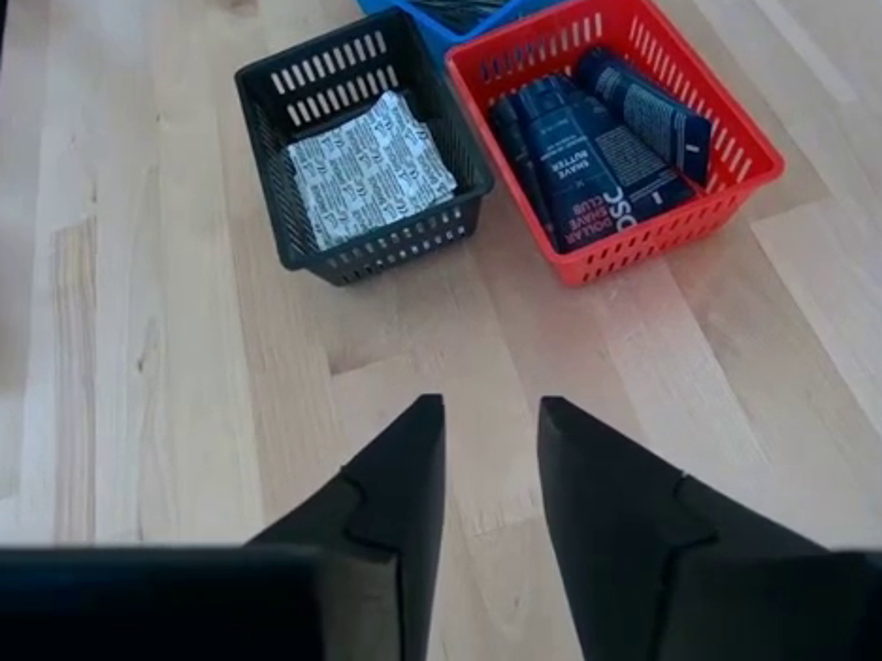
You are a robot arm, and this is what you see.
What do the fingertips have to move, sideways, up/down and forward/back, to reach the red basket at pixel (x=613, y=17) (mm)? Roughly is fine. Say it as you would aloud. -> Right: eighty-seven millimetres, up: ninety-six millimetres and forward: two hundred eighty-six millimetres
does the black basket at pixel (x=319, y=83) fall within 200 millimetres of gripper tips
Answer yes or no. -> No
